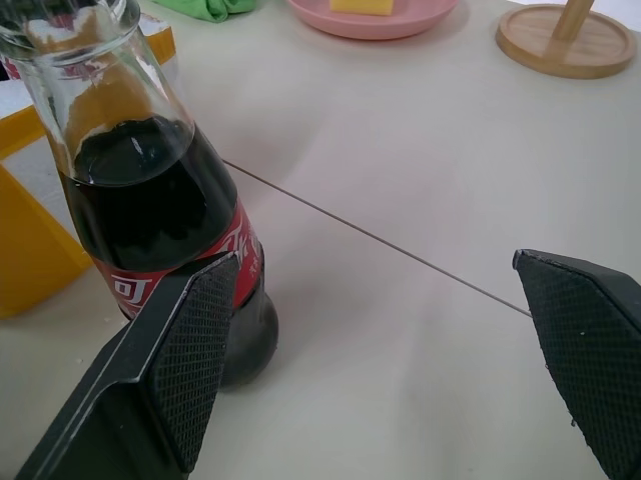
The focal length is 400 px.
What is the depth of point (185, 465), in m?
0.065
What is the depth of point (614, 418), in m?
0.066
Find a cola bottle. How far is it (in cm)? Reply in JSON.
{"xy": [154, 204], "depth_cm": 10.5}
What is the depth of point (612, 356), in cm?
6.6
